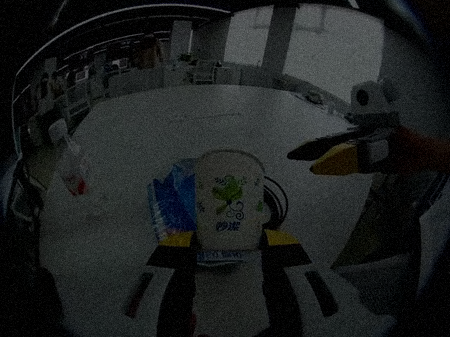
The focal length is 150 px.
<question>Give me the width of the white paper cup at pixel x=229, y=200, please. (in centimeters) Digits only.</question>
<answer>5.0</answer>
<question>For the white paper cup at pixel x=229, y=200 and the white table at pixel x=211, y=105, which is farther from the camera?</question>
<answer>white table</answer>
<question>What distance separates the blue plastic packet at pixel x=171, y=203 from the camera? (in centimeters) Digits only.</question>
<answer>21.0</answer>
